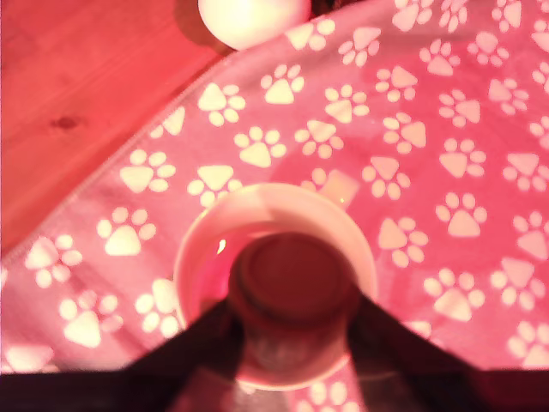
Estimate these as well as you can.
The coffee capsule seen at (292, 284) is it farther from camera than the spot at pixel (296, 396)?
no

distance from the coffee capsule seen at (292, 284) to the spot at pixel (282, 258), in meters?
That's roughly 0.009 meters.

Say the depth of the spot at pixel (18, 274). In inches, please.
It's roughly 8.8 inches from the lens.

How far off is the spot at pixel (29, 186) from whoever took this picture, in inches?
It's 9.8 inches away.

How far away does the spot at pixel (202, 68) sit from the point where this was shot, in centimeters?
About 29.1 centimeters.

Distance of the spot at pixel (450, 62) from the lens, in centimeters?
Maybe 30.2 centimeters.

